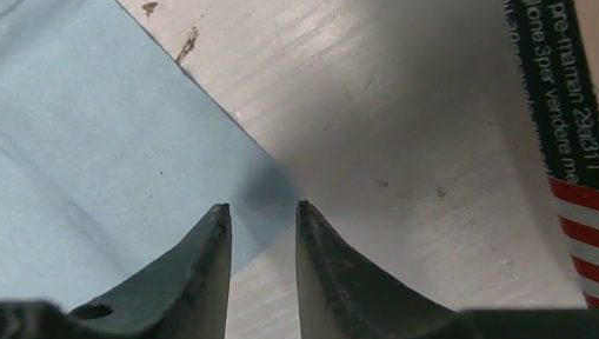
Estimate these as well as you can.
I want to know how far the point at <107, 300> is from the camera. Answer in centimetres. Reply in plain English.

It's 7.8 cm away.

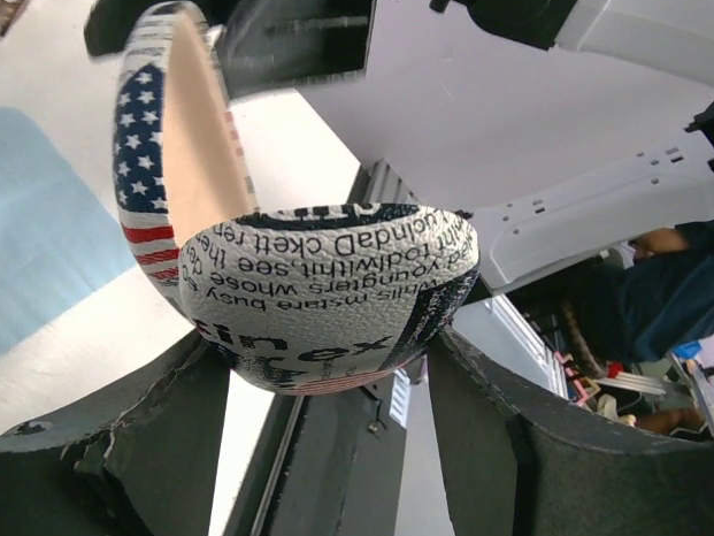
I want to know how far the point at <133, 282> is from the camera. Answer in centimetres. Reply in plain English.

It's 34.5 cm away.

